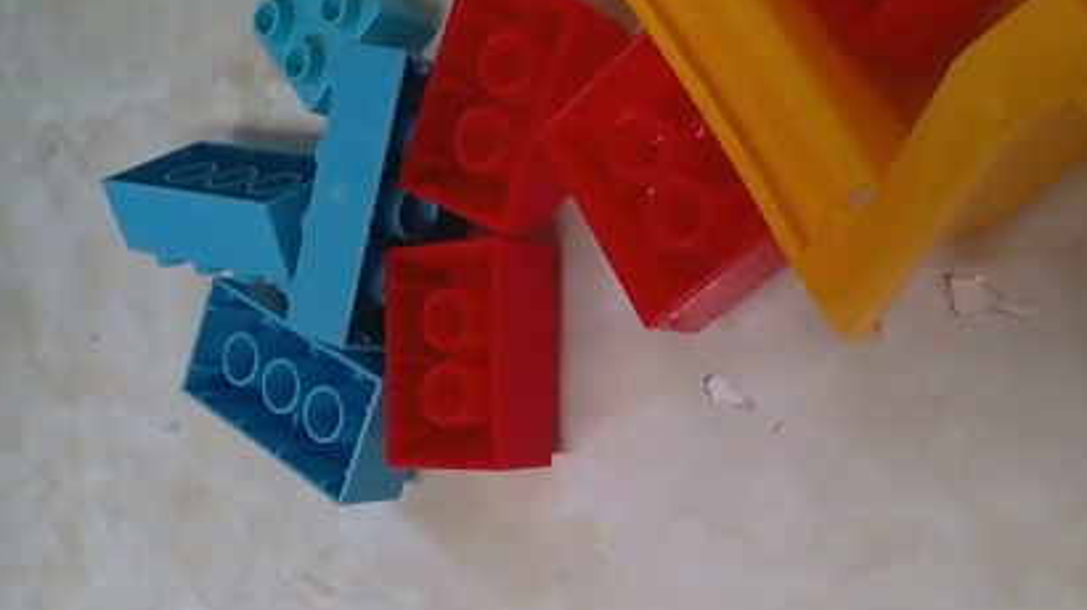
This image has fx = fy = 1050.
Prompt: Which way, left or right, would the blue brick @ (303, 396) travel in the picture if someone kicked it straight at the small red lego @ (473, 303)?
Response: Right.

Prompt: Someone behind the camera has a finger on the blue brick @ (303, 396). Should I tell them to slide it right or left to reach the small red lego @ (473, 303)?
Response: Right.

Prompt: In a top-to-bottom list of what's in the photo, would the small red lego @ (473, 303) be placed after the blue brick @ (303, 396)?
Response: No.

